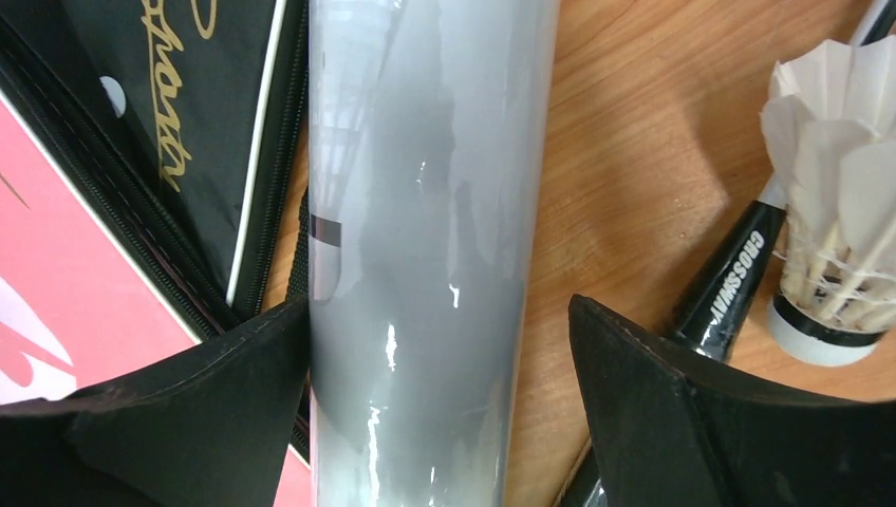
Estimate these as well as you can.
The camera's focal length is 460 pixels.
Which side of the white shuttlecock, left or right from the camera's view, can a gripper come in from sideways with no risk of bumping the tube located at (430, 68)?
Right
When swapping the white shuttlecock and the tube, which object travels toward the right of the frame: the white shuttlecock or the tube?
The tube
